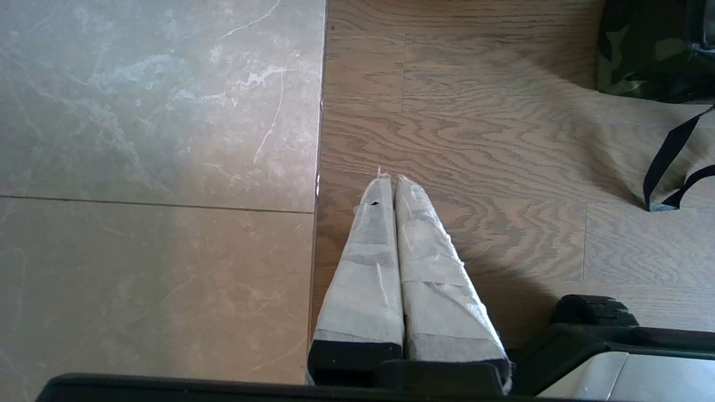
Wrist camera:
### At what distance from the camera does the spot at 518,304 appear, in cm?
58.3 cm.

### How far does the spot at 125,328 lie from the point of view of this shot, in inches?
23.0 in, roughly.

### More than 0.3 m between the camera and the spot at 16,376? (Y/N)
Y

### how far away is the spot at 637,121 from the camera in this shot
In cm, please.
It's roughly 57.8 cm from the lens.

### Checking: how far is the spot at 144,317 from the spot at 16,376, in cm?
Somewhere around 24.3 cm.

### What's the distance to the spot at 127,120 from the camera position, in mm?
Looks like 581 mm.

